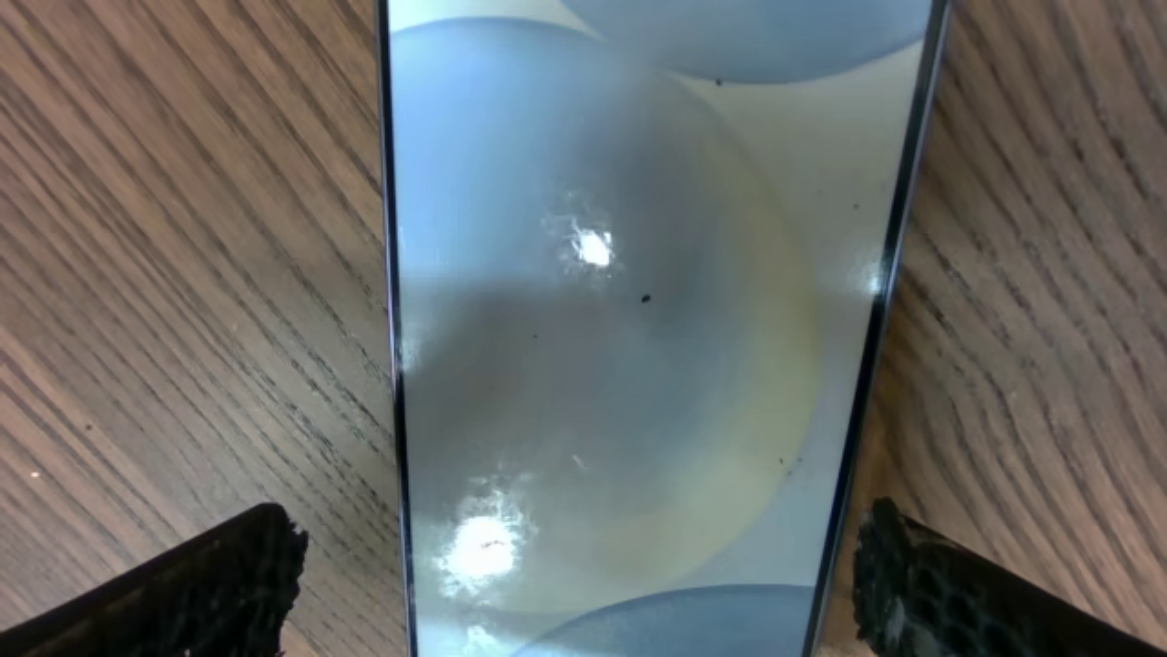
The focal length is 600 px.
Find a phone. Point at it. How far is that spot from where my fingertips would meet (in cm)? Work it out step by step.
Where the fingertips would meet: pixel (579, 539), depth ≈ 9.5 cm
Phone: pixel (650, 148), depth ≈ 8.4 cm
Forward = object depth - fingertip depth = 8.4 - 9.5 = -1.1 cm
Right of the fingertips ≈ 1.0 cm
Down from the fingertips ≈ -5.9 cm
Straight-line distance = sqrt(forward^2 + right^2 + down^2) = sqrt((-1.1)^2 + 1.0^2 + (-5.9)^2) = 6.1 cm
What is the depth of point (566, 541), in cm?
10.3
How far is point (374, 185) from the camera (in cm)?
9.9
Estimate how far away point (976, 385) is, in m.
0.096
